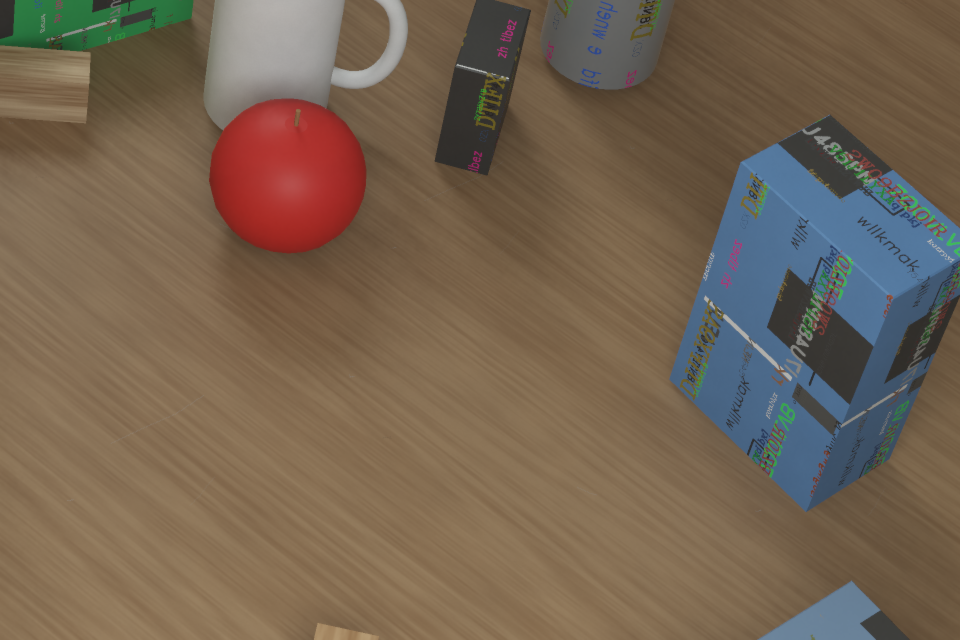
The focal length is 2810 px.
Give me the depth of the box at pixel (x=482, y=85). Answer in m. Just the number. 1.5
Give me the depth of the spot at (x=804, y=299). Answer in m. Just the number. 1.4
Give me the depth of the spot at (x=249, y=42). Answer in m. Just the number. 1.5
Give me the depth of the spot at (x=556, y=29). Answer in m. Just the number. 1.6
